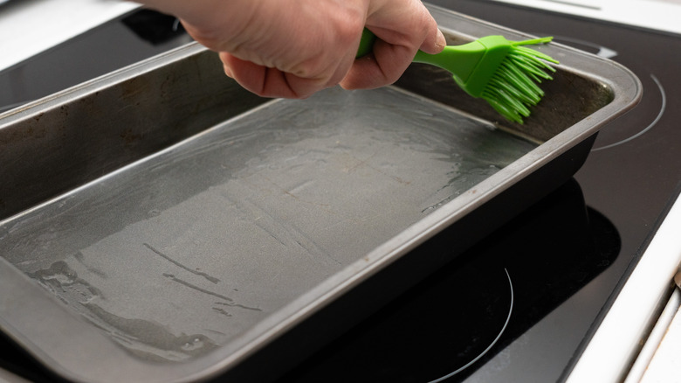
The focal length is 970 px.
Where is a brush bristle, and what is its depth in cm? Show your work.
Location: (519, 81)
Opposite edges: (501, 114), (540, 39)
Size in the image = sqrt((540 - 501)^2 + (114 - 39)^2) = 85 px
Real size: about 4.4 cm
Depth = focal length * real size / size in the image = 970 * 4.4 / 85 = 50.2 cm
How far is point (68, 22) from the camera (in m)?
0.601
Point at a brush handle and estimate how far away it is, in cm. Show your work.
Location: (441, 59)
Opposite edges: (361, 45), (479, 59)
Size in the image = sqrt((479 - 361)^2 + (59 - 45)^2) = 119 px
Real size: about 6.1 cm
Depth = focal length * real size / size in the image = 970 * 6.1 / 119 = 49.7 cm
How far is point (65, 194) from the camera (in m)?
0.485
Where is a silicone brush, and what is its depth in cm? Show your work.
Location: (491, 70)
Opposite edges: (361, 40), (551, 79)
Size in the image = sqrt((551 - 361)^2 + (79 - 40)^2) = 194 px
Real size: about 10.1 cm
Depth = focal length * real size / size in the image = 970 * 10.1 / 194 = 50.5 cm
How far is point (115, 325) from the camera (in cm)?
41.9
